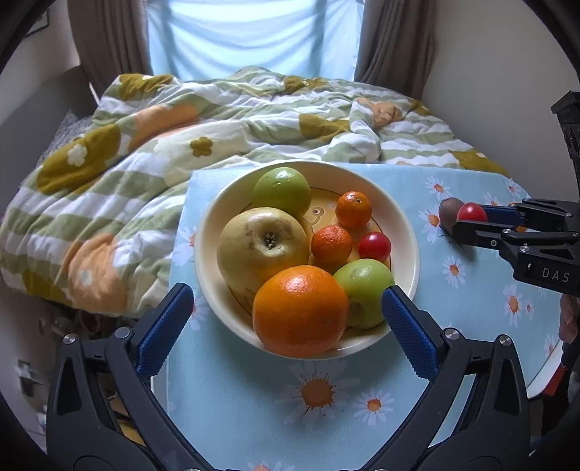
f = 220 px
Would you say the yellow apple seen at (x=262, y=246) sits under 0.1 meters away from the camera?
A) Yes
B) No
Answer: B) No
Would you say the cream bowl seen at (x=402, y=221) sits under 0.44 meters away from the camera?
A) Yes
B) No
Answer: A) Yes
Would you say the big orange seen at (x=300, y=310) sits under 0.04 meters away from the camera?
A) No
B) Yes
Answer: A) No
